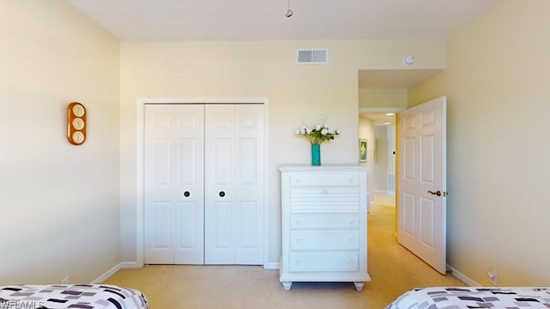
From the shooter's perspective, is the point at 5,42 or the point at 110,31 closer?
the point at 5,42

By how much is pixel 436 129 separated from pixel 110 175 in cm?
374

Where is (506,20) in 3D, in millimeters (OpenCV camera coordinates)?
(1986, -1150, 2055)

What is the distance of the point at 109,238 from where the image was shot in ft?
8.82

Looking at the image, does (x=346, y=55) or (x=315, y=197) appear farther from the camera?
(x=346, y=55)

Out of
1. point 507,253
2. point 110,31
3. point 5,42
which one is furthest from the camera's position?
point 110,31

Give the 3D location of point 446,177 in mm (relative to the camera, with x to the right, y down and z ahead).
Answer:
(1971, 263, 2748)

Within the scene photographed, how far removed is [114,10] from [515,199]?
3934 mm

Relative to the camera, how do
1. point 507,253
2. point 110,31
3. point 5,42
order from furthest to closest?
point 110,31 > point 507,253 > point 5,42

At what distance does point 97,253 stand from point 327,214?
8.02 ft

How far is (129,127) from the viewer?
2.87m

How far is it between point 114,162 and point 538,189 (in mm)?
3986

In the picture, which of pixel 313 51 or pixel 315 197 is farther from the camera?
pixel 313 51

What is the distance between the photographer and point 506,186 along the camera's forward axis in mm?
2050

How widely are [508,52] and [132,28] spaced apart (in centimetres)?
361

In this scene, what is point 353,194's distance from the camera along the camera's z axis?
235 cm

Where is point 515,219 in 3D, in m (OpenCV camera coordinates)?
(1.99, 0.54, 1.98)

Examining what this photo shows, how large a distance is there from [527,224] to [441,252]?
957 mm

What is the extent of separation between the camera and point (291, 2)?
7.03 ft

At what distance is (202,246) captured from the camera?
2897mm

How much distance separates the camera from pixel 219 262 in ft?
9.48

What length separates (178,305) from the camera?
2.12m

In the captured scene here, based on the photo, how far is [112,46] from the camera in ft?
8.94
